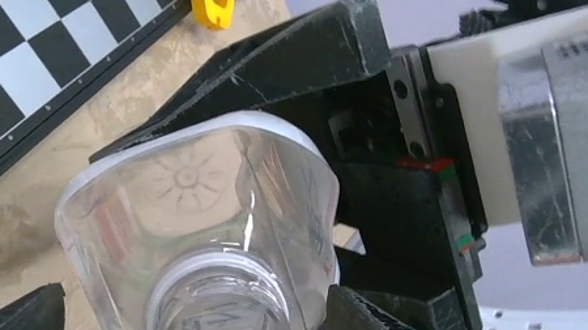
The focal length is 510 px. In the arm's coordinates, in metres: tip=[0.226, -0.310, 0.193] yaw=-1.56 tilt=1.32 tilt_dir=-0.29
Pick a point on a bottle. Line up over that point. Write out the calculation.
Bottle: pixel (194, 234)
Going straight down, the gripper lands at: (193, 296)
Gap right in the image ≈ -0.008 m
Gap up in the image ≈ 0.015 m
Image right, in the arm's axes = (cos(yaw), sin(yaw)) = (cos(-1.56), sin(-1.56)) = (0.011, -1.000)
Image up, in the arm's axes = (-sin(yaw), cos(yaw)) = (1.000, 0.011)
Move = gap right × image right + gap up × image up = -0.008 × (0.011, -1.000) + 0.015 × (1.000, 0.011) = (0.015, 0.008) m
Goal = tip + move = (0.226, -0.310) + (0.015, 0.008) = (0.241, -0.302) m
Length of the move = √(0.015² + 0.008²) = 0.017 m
Lined up before moving (within 0.02 m)? 0.017 < 0.02, so yes
